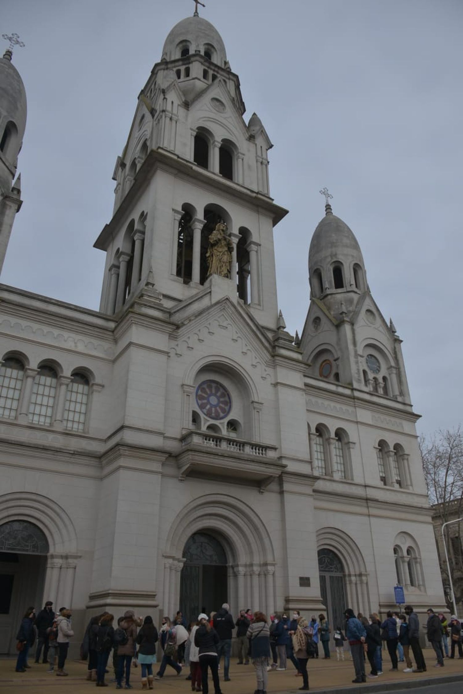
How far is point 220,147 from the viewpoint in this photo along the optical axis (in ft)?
119

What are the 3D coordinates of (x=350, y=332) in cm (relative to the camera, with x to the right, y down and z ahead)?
(795, -96, 3631)

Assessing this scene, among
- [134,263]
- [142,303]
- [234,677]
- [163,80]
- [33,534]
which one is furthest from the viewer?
[163,80]

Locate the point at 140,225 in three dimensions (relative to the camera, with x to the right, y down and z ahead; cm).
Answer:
(-522, -697, 3130)

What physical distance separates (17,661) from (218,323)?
16191mm

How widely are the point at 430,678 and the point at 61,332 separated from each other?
728 inches

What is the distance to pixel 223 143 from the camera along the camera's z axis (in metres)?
35.9

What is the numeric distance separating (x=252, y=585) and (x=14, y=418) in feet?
39.3

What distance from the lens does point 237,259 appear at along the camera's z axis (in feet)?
114

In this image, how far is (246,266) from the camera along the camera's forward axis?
34500 mm

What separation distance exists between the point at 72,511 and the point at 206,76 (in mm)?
31937

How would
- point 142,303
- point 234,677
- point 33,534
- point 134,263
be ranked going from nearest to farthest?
point 234,677
point 33,534
point 142,303
point 134,263

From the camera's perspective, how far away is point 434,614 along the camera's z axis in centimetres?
1798

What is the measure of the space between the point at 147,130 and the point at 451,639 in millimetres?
32190

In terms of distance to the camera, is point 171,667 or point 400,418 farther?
point 400,418

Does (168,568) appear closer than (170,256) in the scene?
Yes

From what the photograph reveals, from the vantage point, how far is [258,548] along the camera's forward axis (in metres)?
23.6

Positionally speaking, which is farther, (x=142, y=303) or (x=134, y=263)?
(x=134, y=263)

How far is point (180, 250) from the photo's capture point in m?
34.3

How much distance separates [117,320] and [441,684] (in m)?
18.5

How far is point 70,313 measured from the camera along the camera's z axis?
80.3 ft

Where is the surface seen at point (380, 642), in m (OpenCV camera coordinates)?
(4.32, 8.59, 15.84)

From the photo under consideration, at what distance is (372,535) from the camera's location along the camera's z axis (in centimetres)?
2919
